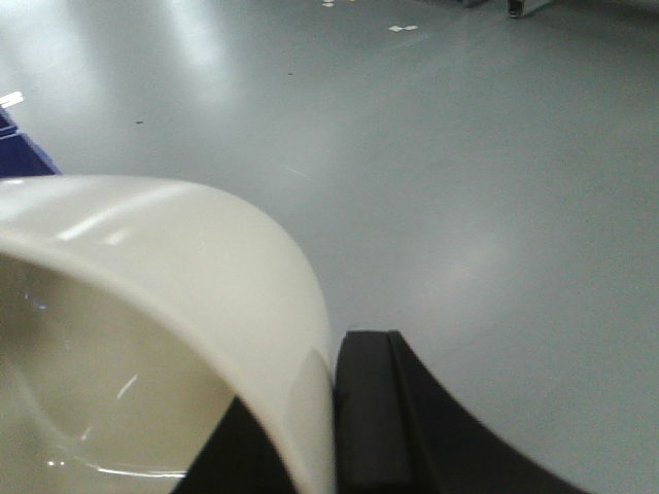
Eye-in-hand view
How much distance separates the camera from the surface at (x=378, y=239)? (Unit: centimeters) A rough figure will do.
152cm
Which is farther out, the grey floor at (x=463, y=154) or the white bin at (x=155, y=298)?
the grey floor
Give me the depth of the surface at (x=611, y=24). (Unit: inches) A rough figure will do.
93in
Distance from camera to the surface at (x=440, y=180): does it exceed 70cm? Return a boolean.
true
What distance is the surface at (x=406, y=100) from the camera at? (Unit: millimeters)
2091mm
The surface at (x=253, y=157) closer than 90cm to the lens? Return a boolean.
false
